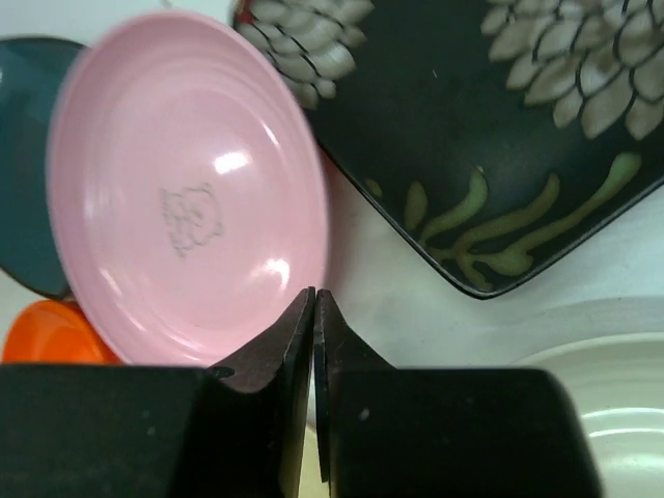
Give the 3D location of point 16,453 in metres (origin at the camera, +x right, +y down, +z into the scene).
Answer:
(-0.023, 0.015, 0.030)

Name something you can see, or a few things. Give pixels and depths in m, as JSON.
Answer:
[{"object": "pink plate", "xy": [188, 187], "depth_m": 0.232}, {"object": "black flower plate", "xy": [498, 156], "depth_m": 0.158}]

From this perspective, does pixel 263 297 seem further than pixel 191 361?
No

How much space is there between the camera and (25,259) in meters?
0.32

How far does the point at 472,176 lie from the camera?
0.16 meters

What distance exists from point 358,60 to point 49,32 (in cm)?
30.3

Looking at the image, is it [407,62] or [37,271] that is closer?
[407,62]

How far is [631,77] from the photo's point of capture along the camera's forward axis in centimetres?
13.8

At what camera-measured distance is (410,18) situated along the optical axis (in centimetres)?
18.0

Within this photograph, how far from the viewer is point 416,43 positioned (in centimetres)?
17.8

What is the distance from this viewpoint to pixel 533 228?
0.14 m

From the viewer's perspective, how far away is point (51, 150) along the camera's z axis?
0.795 feet

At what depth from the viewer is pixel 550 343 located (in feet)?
0.52

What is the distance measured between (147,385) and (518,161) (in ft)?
0.51

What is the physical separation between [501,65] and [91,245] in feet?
0.83

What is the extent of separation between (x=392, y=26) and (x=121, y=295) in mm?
221

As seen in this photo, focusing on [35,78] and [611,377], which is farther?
[35,78]

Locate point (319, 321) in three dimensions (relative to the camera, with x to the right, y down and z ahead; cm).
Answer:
(-0.4, 1.8, 11.4)
